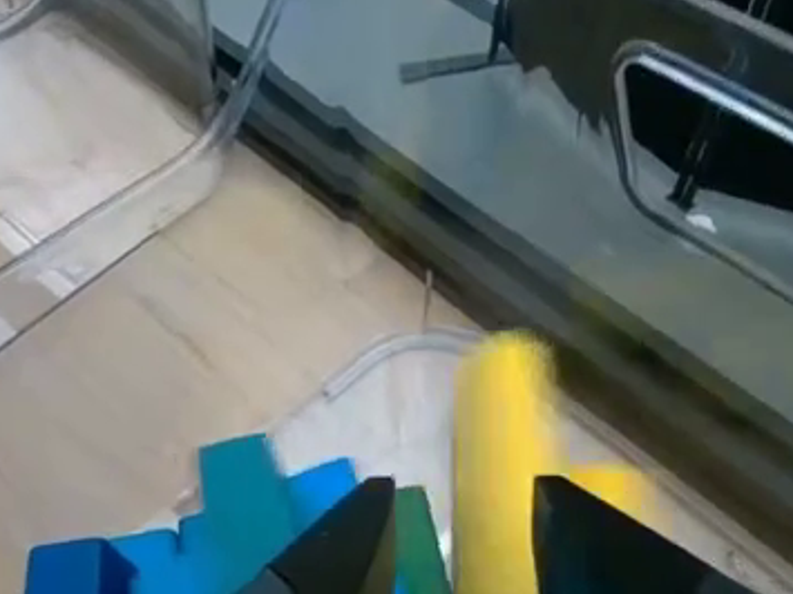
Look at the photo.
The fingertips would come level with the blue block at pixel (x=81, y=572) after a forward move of 1.6 centimeters.
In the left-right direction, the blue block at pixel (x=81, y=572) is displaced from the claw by 6.9 centimeters to the left.
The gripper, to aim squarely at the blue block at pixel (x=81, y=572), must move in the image down.
